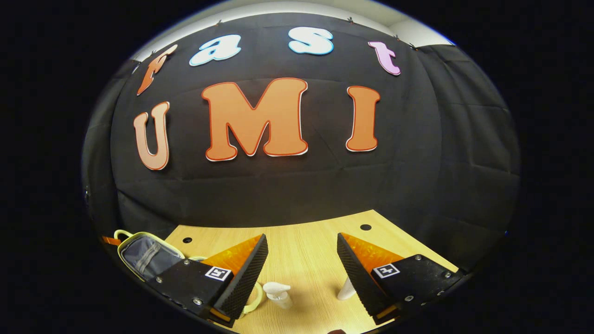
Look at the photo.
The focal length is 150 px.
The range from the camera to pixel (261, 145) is 48.7 centimetres.
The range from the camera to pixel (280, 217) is 62.1 centimetres.
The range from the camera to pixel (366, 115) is 51.7 centimetres.
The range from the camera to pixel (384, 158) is 60.6 centimetres.
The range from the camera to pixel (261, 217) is 60.8 centimetres.
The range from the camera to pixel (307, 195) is 60.0 centimetres.
